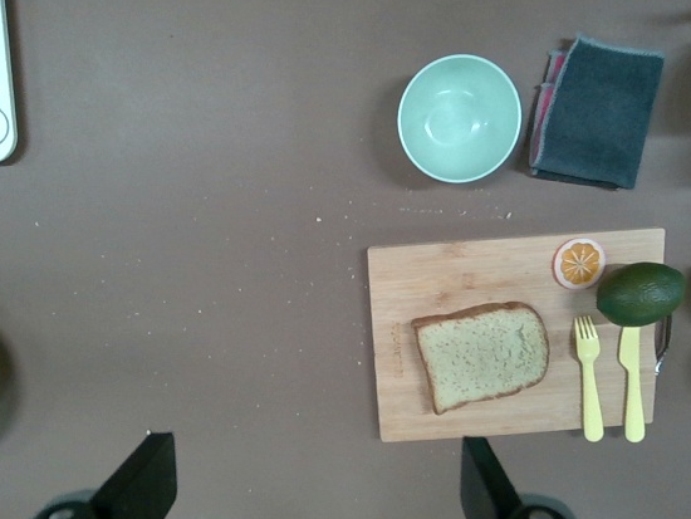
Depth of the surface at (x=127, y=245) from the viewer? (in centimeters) Close to 56.0 cm.
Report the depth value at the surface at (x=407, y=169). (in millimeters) Around 537 mm.
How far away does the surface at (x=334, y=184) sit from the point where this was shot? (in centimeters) Looks like 54.2 cm.
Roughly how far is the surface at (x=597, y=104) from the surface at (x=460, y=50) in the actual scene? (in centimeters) approx 15.3 cm
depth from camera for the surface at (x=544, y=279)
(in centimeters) Its depth is about 54.1 cm.
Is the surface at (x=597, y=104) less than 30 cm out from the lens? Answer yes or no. no
